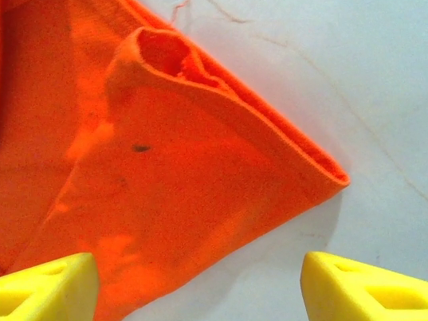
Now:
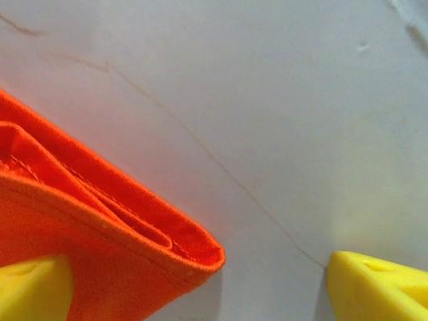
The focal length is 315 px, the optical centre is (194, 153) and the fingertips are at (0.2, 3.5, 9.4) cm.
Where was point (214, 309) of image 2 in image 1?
[331, 229]
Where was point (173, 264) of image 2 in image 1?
[315, 174]
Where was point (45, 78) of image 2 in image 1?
[242, 50]
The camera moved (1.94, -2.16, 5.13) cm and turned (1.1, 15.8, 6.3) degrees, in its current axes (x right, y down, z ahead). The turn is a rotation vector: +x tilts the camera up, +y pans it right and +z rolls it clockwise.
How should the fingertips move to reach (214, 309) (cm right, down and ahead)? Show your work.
Match in image 1: (331, 229)
Lens distortion: small
Corrected for the turn = (331, 229) rotated by (-1.1, -15.8, -6.3) degrees = (244, 219)
Disparity in y = 219 - 309 = -90 px
Pixels from centre = 219 - 153 = 66 px
Depth = (focal length * move down - pixels from centre * move ahead) / disparity = (315 * (-2.16) - 66 * 5.13) / (-90) = (-680.4 - 338.58) / (-90) = -1018.98 / (-90) = 11.3 cm
Right of the camera = (x - centre x) * depth / focal length = (214 - 194) * 11.3 / 315 = 0.7 cm
Down from the camera = (y - centre y) * depth / focal length = (309 - 153) * 11.3 / 315 = 5.6 cm
Offset = (right, down, depth) - fingertips = (0.7, 5.6, 11.3) - (0.2, 3.5, 9.4) = (0.5, 2.1, 1.9) cm
Between the fingers? no
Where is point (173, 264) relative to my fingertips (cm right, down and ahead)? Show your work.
Match in image 1: (315, 174)
Lens distortion: small
Corrected for the turn = (315, 174) rotated by (-1.1, -15.8, -6.3) degrees = (225, 171)
Disparity in y = 171 - 264 = -93 px
Pixels from centre = 171 - 153 = 18 px
Depth = (focal length * move down - pixels from centre * move ahead) / disparity = (315 * (-2.16) - 18 * 5.13) / (-93) = (-680.4 - 92.34) / (-93) = -772.74 / (-93) = 8.3 cm
Right of the camera = (x - centre x) * depth / focal length = (173 - 194) * 8.3 / 315 = -0.6 cm
Down from the camera = (y - centre y) * depth / focal length = (264 - 153) * 8.3 / 315 = 2.9 cm
Offset = (right, down, depth) - fingertips = (-0.6, 2.9, 8.3) - (0.2, 3.5, 9.4) = (-0.8, -0.6, -1.1) cm
Between the fingers? yes
